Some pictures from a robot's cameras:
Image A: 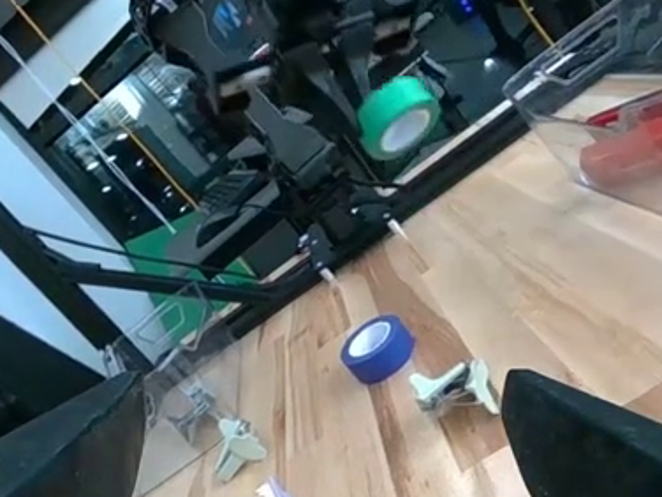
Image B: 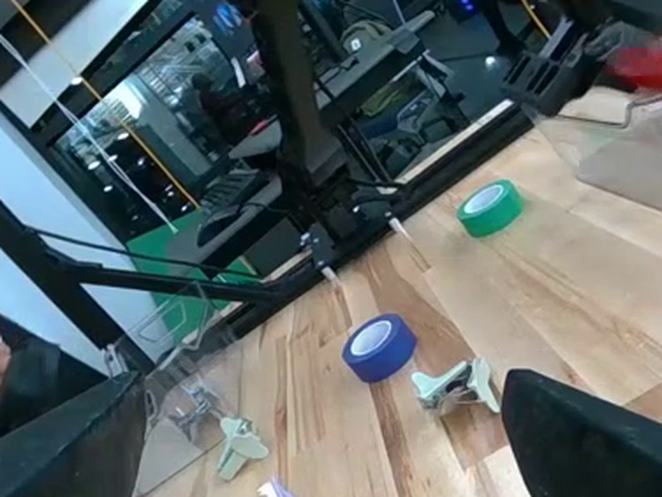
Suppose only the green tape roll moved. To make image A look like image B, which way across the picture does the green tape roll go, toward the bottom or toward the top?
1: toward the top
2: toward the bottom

2

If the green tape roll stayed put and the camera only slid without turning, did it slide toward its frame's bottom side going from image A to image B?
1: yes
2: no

2

